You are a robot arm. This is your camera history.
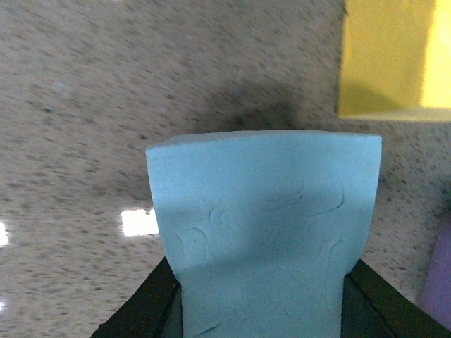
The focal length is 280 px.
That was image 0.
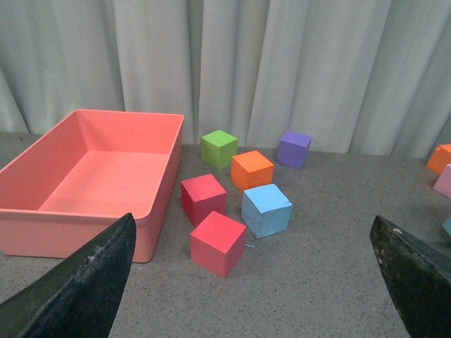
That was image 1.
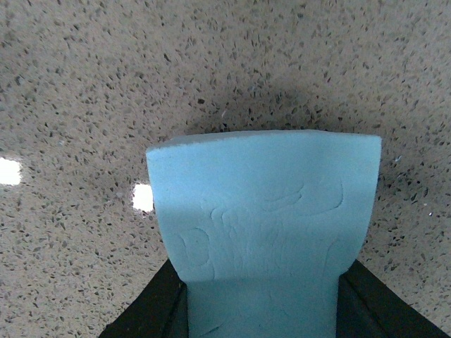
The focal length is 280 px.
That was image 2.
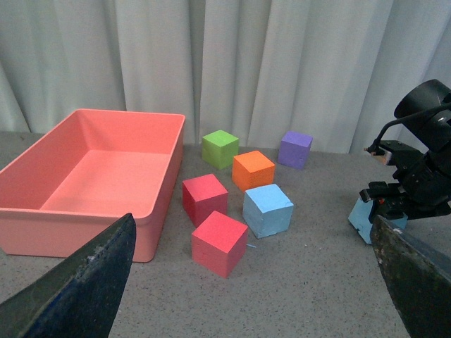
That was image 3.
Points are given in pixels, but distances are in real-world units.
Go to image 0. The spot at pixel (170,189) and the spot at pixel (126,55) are 9.3 centimetres apart.
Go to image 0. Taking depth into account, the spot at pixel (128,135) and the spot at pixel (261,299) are 10.0 centimetres apart.
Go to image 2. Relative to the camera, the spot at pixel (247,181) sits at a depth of 7.0 centimetres.
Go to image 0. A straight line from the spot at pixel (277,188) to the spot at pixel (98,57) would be 11.2 centimetres long.
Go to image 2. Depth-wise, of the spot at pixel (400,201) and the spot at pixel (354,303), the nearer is the spot at pixel (354,303).
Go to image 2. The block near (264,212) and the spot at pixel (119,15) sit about 11.2 centimetres from each other.
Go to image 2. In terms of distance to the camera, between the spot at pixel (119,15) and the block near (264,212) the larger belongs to the spot at pixel (119,15).
